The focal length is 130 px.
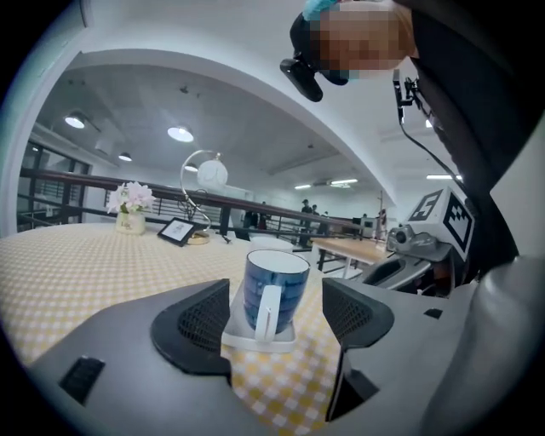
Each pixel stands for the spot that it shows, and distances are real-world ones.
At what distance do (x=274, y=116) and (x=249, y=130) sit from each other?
2.744 ft

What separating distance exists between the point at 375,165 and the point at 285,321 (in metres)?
3.40

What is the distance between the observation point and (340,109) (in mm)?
1433

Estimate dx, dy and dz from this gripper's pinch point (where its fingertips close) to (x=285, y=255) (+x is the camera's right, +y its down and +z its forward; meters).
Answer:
(0.005, -0.007, 0.046)

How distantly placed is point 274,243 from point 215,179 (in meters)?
0.39

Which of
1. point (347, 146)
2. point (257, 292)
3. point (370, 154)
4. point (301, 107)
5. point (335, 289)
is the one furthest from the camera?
point (370, 154)

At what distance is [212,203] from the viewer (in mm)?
845

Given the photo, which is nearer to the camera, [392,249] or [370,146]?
[392,249]

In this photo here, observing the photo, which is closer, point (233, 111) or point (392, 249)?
point (392, 249)

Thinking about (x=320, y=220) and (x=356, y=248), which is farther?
(x=320, y=220)

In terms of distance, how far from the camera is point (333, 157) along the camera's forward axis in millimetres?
3457

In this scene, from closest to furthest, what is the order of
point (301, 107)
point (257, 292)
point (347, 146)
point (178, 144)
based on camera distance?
point (257, 292) → point (301, 107) → point (347, 146) → point (178, 144)

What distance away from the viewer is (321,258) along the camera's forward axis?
1528 millimetres

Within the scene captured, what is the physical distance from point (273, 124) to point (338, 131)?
1764 mm

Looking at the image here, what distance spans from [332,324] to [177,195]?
93.6 cm

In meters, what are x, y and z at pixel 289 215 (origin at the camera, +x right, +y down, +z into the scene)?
(0.129, -0.016, 1.222)

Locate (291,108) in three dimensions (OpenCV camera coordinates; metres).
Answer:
(0.176, -1.198, 1.164)

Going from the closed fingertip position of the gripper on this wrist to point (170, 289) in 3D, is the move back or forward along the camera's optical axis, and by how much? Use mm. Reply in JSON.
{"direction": "forward", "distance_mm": 59}

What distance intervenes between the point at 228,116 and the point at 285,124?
51.77 inches

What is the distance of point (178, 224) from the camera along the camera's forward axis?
1.424 ft

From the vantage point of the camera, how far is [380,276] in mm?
144

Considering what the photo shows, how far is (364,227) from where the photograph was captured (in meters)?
2.31

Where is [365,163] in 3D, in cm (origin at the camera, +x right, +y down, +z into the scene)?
(167.6, -100.0, 201.9)

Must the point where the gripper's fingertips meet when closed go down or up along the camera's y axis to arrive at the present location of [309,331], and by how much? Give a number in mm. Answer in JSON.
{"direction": "down", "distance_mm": 109}

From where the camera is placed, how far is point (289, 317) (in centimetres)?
11.7

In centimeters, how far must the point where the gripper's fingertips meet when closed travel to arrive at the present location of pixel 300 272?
1.6

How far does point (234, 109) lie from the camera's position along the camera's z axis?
2.19 m
